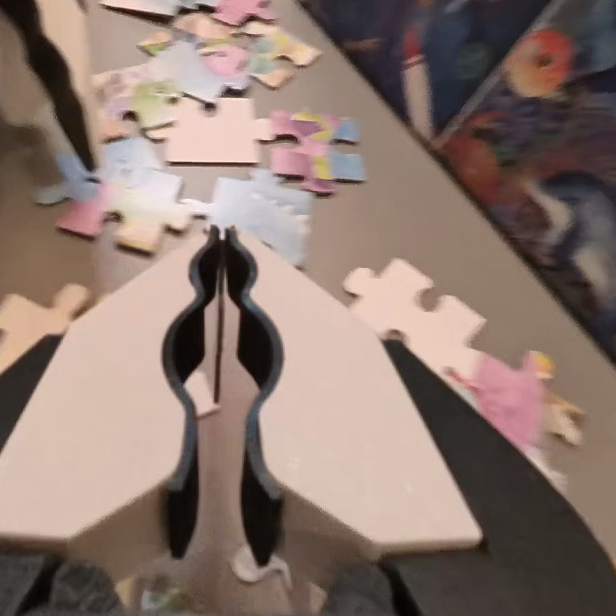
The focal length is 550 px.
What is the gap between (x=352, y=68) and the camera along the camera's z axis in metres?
0.324

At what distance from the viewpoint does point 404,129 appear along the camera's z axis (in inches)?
12.10

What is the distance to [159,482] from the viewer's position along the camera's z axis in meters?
0.069

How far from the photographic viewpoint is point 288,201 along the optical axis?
26.4cm

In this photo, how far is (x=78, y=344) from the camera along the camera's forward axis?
0.289 ft

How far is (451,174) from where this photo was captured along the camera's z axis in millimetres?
298

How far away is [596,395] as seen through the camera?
0.826 feet

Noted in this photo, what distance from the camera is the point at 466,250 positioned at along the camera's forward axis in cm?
27.5

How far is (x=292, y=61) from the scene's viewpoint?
317 millimetres
